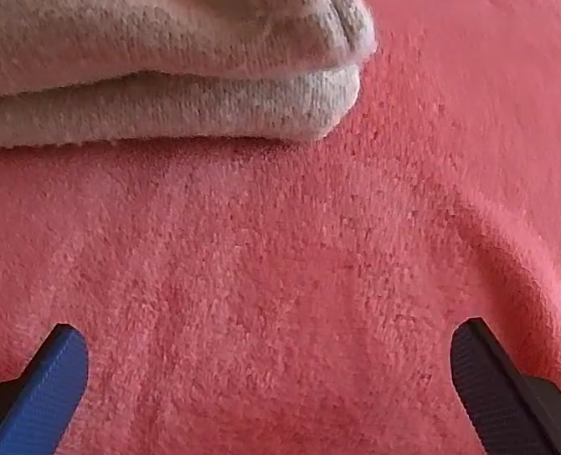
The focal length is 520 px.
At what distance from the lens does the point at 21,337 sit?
0.417 feet

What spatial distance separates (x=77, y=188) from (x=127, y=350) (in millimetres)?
62

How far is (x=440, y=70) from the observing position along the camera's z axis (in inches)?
8.90

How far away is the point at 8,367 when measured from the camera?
12.1 cm

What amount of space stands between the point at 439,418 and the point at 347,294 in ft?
0.144

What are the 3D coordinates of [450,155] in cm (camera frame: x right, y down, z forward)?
(6.4, -2.7, 18.8)

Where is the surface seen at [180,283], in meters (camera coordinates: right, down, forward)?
(-0.028, 0.016, 0.144)

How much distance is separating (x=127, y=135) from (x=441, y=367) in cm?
12.0

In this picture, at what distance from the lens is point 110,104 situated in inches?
6.14

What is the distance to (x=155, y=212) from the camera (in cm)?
15.9

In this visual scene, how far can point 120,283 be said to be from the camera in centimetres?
14.2

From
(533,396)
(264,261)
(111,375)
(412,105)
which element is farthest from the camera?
(412,105)

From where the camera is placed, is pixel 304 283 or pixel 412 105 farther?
pixel 412 105

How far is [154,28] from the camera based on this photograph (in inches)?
5.17

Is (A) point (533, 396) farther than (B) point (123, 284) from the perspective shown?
No

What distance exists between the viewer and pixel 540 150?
0.645ft

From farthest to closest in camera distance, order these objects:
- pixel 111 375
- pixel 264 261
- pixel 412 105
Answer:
pixel 412 105, pixel 264 261, pixel 111 375

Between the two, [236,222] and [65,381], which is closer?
[65,381]

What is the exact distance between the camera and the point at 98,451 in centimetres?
11.2

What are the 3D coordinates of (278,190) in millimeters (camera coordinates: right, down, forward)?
(-1, -12, 170)

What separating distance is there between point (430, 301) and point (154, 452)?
0.088 metres

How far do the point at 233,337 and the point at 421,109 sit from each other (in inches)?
4.93
